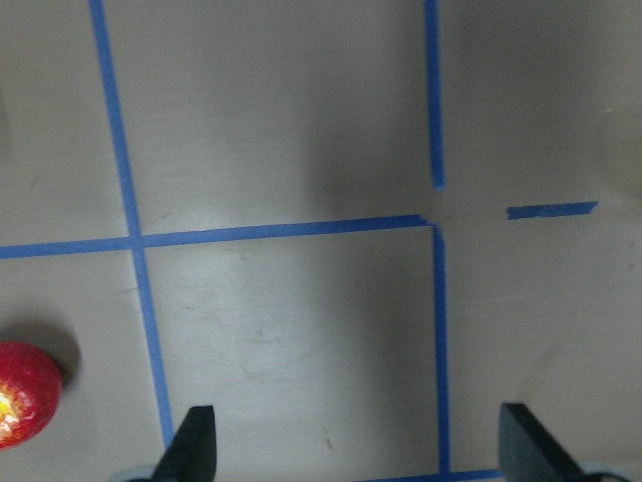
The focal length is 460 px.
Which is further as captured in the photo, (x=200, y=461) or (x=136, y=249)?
(x=136, y=249)

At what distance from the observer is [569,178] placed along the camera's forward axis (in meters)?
0.367

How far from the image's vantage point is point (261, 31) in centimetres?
33.5

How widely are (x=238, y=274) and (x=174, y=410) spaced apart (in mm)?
134

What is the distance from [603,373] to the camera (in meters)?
0.406

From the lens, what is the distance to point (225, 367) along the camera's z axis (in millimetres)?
391

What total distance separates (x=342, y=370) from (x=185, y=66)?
27.1cm

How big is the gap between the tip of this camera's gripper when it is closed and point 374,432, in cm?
27.5

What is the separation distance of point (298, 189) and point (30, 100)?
20.6 centimetres

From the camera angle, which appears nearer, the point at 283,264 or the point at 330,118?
the point at 330,118

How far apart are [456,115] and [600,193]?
0.134 meters

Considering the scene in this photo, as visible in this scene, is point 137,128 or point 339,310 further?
point 339,310

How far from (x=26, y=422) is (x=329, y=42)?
1.145 ft

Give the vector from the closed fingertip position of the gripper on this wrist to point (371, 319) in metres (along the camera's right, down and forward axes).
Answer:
(0.027, 0.008, 0.226)

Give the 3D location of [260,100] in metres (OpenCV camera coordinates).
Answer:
(-0.048, -0.104, 0.346)

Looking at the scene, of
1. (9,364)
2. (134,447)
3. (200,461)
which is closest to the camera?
(200,461)

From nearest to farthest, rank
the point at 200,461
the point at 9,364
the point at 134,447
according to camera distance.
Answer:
the point at 200,461 → the point at 9,364 → the point at 134,447

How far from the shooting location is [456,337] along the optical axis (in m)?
0.393

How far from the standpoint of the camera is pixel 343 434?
0.409 m

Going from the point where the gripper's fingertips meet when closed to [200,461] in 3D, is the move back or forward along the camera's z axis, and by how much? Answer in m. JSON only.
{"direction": "back", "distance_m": 0.033}

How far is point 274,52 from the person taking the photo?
13.35 inches

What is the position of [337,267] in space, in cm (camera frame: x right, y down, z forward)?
(1.0, 2.2, 37.6)

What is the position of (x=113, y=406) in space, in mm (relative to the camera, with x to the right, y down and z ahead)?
(-180, 141, 395)

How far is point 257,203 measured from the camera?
1.188 feet

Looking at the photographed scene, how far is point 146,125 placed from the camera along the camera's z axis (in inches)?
13.64

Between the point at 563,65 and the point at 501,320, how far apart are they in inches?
8.13

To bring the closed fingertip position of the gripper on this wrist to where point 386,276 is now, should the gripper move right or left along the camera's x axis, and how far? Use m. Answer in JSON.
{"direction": "right", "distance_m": 0.038}
